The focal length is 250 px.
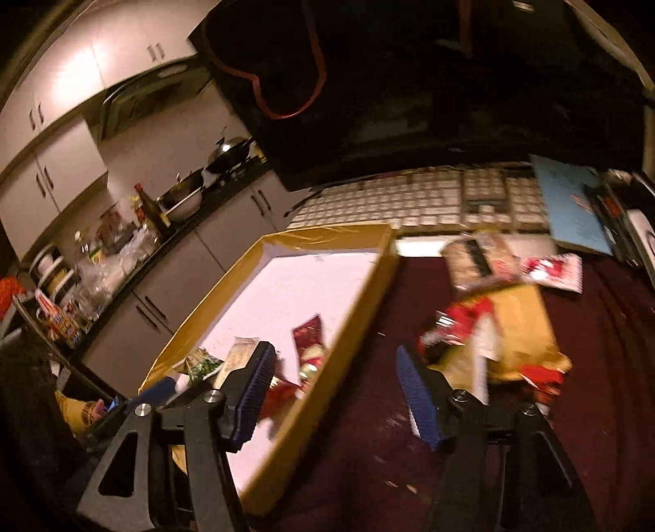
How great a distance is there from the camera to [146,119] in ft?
3.267

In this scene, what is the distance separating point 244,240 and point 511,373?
3.998ft

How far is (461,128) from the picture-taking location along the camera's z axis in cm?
27.9

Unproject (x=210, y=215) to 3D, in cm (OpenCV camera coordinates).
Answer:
(-56.0, -30.1, 102.1)

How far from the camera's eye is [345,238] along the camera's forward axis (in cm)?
32.9

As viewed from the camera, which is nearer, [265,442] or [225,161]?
[265,442]

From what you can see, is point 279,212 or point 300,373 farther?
point 279,212

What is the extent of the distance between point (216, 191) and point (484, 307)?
1.310 metres

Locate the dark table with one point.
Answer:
[606, 319]

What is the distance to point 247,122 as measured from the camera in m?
0.407

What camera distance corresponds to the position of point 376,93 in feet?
0.943

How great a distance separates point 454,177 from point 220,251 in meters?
1.032

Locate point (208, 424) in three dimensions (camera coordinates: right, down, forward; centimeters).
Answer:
(-3.7, 4.3, 6.0)

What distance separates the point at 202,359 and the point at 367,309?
0.637 feet

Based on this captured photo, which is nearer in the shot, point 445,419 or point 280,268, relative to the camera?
point 445,419

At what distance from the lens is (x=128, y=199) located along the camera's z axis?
1032 mm

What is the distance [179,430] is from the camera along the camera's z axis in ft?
0.203

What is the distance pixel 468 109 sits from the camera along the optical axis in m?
0.249
